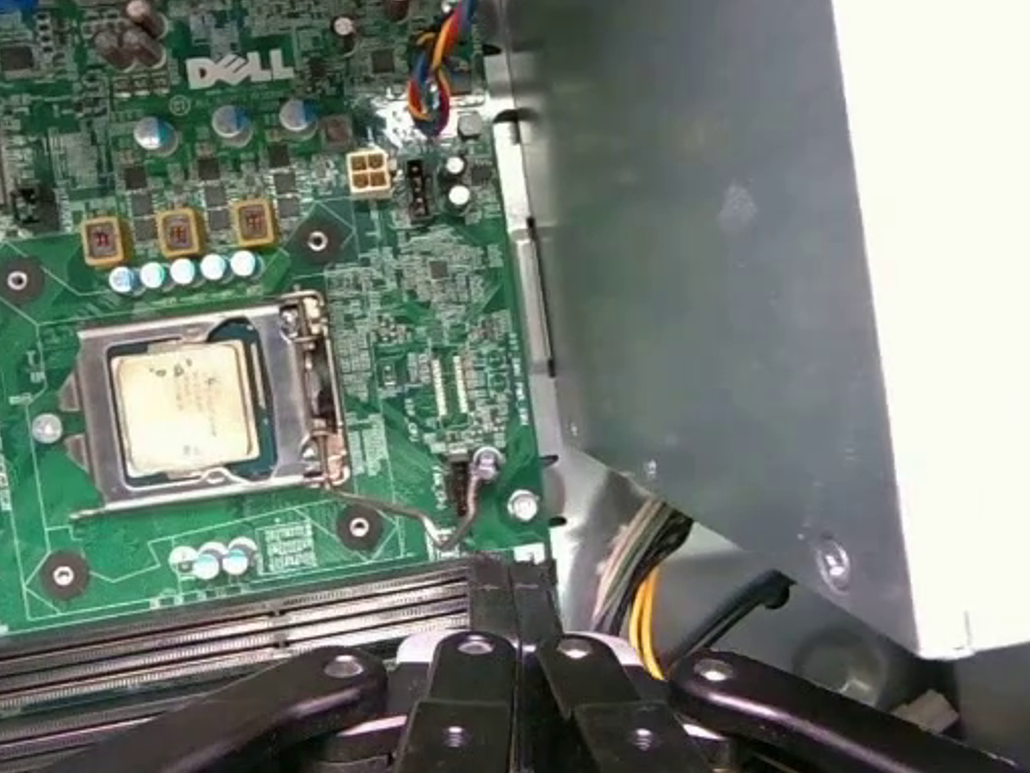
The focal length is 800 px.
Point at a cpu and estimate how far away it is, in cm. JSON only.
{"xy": [185, 407], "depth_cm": 20.1}
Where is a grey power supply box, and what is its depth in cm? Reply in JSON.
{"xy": [800, 201], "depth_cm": 8.5}
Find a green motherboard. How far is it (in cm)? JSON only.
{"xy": [9, 100], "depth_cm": 20.1}
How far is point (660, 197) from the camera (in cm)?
12.5
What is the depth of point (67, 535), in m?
0.204
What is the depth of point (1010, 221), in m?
0.075
